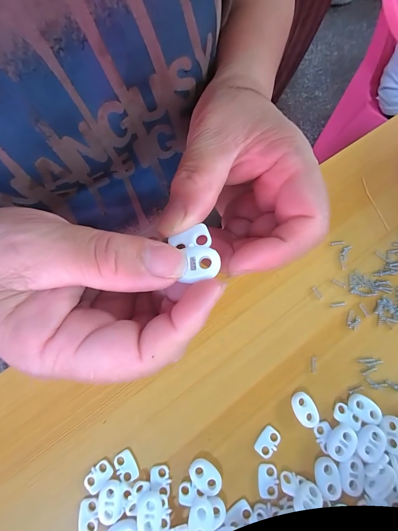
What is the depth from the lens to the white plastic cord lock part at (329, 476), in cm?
16.7
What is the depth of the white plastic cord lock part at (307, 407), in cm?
18.3
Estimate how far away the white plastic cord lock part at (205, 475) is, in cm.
17.0
